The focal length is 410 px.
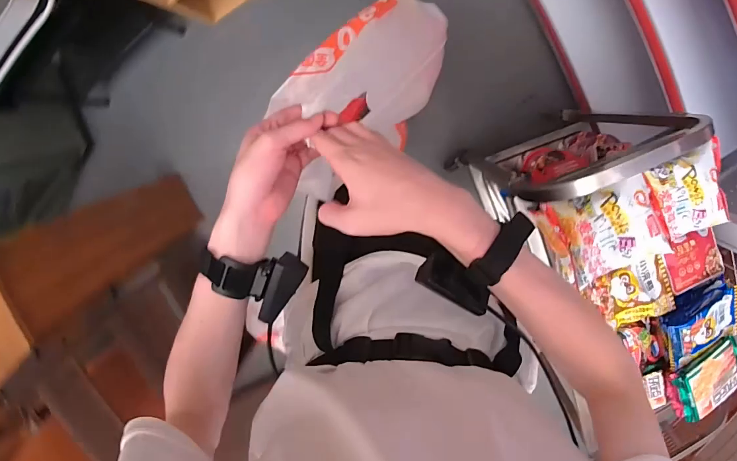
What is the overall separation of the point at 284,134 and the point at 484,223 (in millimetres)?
194

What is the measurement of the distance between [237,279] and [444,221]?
0.20m

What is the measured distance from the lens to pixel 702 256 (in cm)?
55.1

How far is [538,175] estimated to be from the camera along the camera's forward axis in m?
0.90

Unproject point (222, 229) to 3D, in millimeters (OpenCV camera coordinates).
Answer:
(-133, -2, 353)

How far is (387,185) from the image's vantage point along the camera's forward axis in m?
0.33

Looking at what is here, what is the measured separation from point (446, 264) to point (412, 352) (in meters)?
0.10

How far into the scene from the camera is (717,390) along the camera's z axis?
1.629ft

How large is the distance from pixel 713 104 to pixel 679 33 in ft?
0.67

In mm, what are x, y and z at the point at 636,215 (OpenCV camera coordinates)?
(390, -24, 504)

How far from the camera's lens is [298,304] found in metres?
0.49

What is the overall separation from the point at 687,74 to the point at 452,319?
0.81 meters

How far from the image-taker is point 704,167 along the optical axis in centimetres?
47.1

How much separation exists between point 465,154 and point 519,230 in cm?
92.1

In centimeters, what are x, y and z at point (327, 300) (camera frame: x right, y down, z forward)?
(-4.7, 7.7, 44.6)

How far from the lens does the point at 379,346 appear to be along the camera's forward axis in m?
0.40

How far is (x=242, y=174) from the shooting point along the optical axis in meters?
0.35

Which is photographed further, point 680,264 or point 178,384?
point 680,264

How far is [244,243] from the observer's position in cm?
36.3
